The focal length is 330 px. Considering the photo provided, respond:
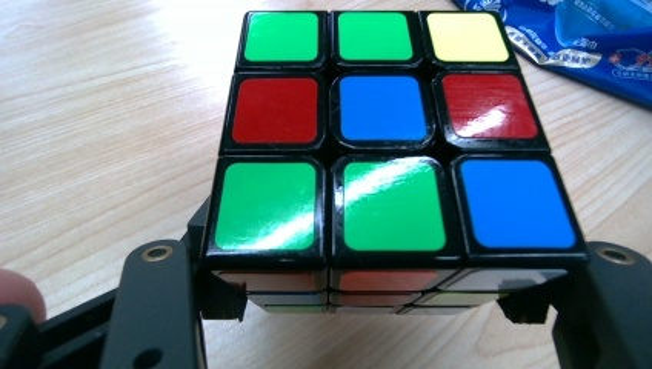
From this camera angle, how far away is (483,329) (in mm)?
125

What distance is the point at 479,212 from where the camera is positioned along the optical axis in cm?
6.2

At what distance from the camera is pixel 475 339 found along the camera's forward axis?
0.406 feet

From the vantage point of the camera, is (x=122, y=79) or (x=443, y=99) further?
(x=122, y=79)

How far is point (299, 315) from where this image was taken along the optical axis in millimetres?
126

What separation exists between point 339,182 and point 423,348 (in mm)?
88

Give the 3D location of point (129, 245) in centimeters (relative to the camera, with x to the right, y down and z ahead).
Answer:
(-8.2, 2.5, 13.8)

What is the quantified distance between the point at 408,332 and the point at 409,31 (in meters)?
0.103

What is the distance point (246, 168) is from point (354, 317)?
3.31 inches

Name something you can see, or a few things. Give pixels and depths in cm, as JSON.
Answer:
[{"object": "puzzle cube", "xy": [380, 145], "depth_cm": 6.9}]

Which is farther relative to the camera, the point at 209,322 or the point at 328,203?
the point at 209,322

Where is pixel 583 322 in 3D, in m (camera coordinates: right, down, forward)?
(0.049, 0.026, 0.062)

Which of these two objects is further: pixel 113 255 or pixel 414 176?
pixel 113 255

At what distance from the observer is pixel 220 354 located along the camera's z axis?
0.119 metres

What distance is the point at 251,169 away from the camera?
0.067 meters

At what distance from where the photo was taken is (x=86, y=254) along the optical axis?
0.136 metres

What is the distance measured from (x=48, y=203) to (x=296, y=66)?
13.9 centimetres

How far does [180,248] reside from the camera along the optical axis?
2.93 inches
